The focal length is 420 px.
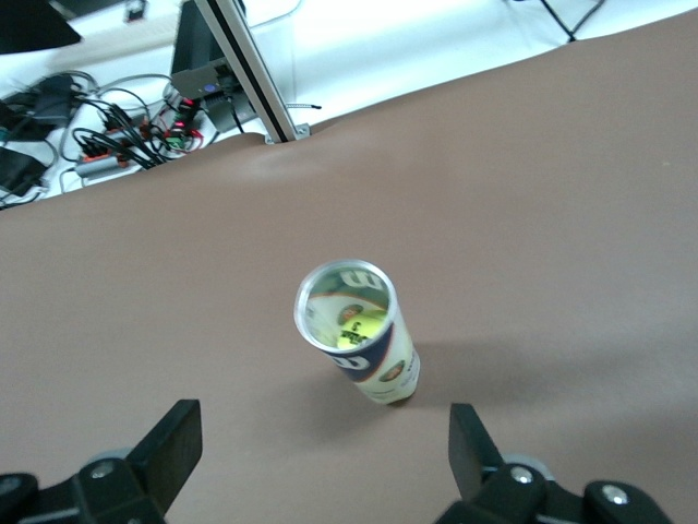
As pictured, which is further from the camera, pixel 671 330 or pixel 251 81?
pixel 251 81

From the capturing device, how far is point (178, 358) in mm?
570

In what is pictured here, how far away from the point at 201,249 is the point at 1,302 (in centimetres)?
37.1

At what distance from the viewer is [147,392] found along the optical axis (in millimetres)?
558

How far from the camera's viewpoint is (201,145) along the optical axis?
782mm

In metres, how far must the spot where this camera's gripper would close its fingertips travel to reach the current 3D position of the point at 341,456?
0.330

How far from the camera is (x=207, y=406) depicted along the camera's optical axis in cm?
52.7

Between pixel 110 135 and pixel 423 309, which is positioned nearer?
pixel 423 309

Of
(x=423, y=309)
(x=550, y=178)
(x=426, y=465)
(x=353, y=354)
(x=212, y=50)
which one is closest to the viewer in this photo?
(x=353, y=354)

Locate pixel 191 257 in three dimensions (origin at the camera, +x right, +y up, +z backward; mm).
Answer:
(-248, 14, -650)

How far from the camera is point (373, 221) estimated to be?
1.959 feet

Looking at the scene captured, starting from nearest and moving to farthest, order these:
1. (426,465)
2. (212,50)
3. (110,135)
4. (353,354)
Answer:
1. (353,354)
2. (426,465)
3. (212,50)
4. (110,135)

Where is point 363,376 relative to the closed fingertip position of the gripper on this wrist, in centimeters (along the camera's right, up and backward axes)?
(2.0, -2.9, -18.9)

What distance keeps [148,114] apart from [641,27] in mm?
892

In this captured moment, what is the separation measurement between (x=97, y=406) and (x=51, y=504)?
0.557 meters

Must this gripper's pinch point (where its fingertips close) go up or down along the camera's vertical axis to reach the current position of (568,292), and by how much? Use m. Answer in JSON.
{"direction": "up", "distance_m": 0.033}

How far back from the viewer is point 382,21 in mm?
838

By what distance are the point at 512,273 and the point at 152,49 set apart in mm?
991

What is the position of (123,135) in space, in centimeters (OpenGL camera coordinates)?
(-44.3, 25.3, -81.3)

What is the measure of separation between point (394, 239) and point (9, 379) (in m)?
0.606

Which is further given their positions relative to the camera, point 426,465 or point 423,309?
point 423,309

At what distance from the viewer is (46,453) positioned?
0.551 meters

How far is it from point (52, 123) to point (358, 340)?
0.960 meters

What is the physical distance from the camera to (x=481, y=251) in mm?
535

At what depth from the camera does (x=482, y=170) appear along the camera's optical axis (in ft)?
1.948

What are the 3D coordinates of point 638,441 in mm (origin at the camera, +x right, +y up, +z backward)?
(273, -167, -400)

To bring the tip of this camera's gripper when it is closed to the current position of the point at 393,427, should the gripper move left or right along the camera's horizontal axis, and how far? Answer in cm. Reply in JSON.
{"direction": "right", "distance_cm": 5.5}
